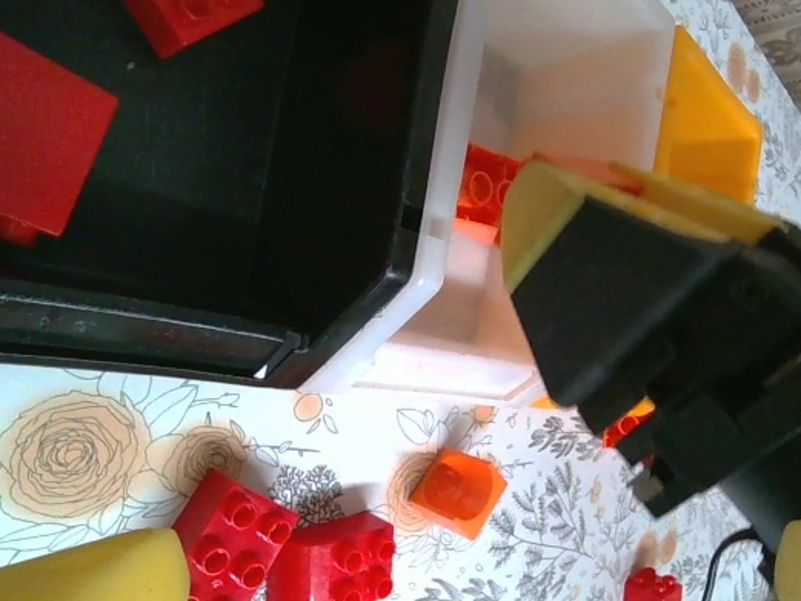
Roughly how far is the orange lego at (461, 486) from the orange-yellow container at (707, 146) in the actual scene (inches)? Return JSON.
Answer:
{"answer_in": 9.6}
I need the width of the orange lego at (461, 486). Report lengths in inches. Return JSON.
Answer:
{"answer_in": 1.4}
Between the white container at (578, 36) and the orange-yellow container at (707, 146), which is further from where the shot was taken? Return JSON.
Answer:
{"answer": "orange-yellow container"}
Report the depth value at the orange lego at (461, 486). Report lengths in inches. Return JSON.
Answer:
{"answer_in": 11.0}
